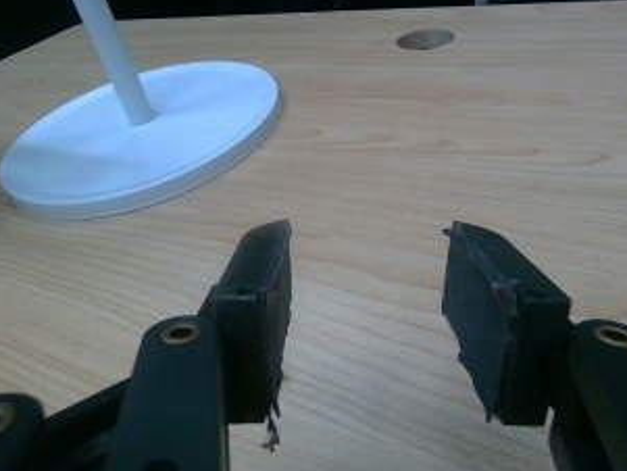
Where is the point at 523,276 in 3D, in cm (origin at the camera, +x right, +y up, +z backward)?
(3.6, -0.7, -7.7)

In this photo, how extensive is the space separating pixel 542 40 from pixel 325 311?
0.307m

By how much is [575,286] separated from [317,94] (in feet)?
0.792

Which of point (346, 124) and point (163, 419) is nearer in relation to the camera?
point (163, 419)

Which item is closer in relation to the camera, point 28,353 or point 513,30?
point 28,353

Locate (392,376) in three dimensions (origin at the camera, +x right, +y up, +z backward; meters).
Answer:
(0.029, -0.052, -0.165)

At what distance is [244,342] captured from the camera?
75 millimetres

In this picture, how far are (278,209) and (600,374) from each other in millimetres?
203

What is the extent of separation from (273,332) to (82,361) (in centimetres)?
15.3

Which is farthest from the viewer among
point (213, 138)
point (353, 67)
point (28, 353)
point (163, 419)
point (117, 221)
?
point (353, 67)

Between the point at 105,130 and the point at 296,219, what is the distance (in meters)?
0.196

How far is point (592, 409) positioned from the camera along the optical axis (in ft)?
0.195

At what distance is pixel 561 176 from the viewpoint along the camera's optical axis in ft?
0.754

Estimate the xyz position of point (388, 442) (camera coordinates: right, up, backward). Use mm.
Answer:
(25, -68, -148)

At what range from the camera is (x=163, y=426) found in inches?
2.13

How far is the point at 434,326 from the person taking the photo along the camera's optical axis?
0.178 meters

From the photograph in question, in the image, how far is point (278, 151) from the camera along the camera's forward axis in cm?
30.0

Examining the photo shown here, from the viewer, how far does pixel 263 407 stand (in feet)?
0.258

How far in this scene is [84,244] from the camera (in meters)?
0.260

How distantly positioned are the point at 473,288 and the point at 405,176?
0.571 feet

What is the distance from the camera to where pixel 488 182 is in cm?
23.7

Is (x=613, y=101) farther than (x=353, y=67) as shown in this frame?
No

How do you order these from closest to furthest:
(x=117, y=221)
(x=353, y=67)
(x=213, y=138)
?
(x=117, y=221) < (x=213, y=138) < (x=353, y=67)
